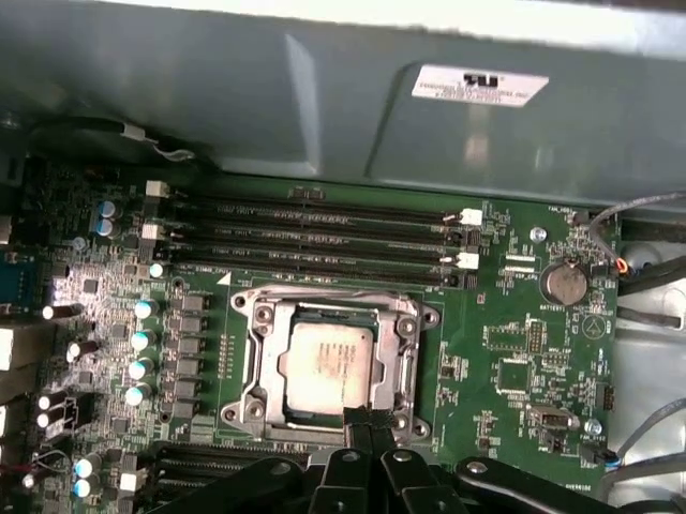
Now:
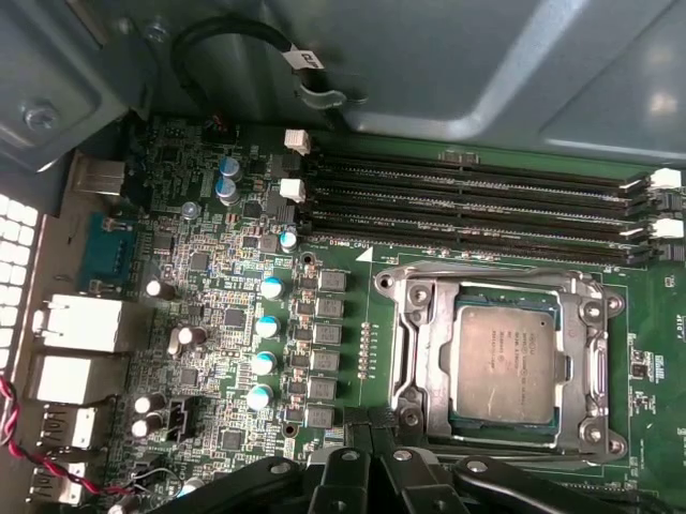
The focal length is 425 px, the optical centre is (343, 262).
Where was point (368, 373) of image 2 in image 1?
[226, 374]
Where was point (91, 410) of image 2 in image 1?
[3, 408]
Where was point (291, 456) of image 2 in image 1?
[166, 437]
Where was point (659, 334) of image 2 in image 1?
[467, 342]
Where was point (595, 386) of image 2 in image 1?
[404, 385]
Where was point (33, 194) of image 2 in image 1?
out of view
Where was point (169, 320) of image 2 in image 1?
[68, 334]
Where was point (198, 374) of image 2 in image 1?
[93, 375]
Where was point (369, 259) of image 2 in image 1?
[227, 283]
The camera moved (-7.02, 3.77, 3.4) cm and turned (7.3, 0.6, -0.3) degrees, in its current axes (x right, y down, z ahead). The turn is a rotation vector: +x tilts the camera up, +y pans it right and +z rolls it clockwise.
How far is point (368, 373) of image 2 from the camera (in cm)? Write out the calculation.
Same point in image 1: (226, 374)
Lens distortion: small
Corrected for the turn = (226, 374) rotated by (-7.3, -0.6, 0.3) degrees = (215, 434)
Disparity in x = 215 - 368 = -153 px
Pixels from centre = 215 - 343 = -128 px
Depth = (focal length * move right - pixels from centre * move ahead) / disparity = (425 * (-7.02) - (-128) * 3.4) / (-153) = (-2983.5 - (-435.2)) / (-153) = -2548.3 / (-153) = 16.7 cm
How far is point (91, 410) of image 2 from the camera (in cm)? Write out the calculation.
Same point in image 1: (3, 408)
Lens distortion: small
Corrected for the turn = (3, 408) rotated by (-7.3, -0.6, 0.3) degrees = (-24, 471)
Disparity in x = -24 - 91 = -115 px
Pixels from centre = -24 - 343 = -367 px
Depth = (focal length * move right - pixels from centre * move ahead) / disparity = (425 * (-7.02) - (-367) * 3.4) / (-115) = (-2983.5 - (-1247.8)) / (-115) = -1735.7 / (-115) = 15.1 cm
